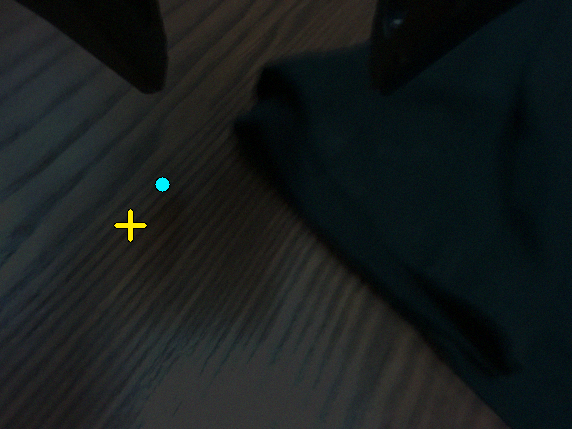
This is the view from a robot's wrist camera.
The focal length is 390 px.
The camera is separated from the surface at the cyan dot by twelve centimetres.
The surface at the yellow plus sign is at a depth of eleven centimetres.
